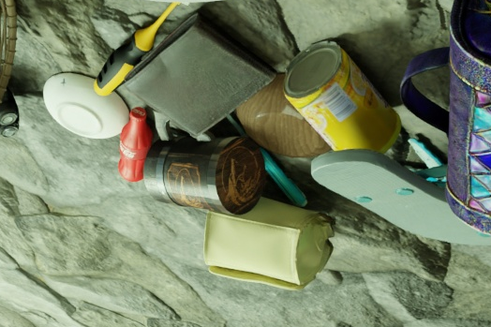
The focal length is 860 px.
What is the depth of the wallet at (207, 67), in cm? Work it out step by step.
Edge pixels: (155, 46), (237, 107)
Real size parallel to the image plane ≈ 9.9 cm
Size in the image = √((237 − 155)² + (107 − 46)²) = 102 px
Depth = focal length × real size / size in the image = 860 × 9.9 / 102 = 83.5 cm
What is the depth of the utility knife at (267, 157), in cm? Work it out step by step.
Edge pixels: (229, 114), (304, 207)
Real size parallel to the image plane ≈ 12.9 cm
Size in the image = √((304 − 229)² + (207 − 114)²) = 119 px
Depth = focal length × real size / size in the image = 860 × 12.9 / 119 = 93.2 cm
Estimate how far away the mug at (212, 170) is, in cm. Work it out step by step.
Edge pixels: (143, 176), (266, 176)
Real size parallel to the image plane ≈ 13.1 cm
Size in the image = 266 − 143 = 123 px
Depth = focal length × real size / size in the image = 860 × 13.1 / 123 = 91.6 cm
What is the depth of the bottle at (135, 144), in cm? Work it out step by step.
Edge pixels: (137, 107), (133, 182)
Real size parallel to the image plane ≈ 8.4 cm
Size in the image = √((137 − 133)² + (182 − 107)²) = 75 px
Depth = focal length × real size / size in the image = 860 × 8.4 / 75 = 96.3 cm
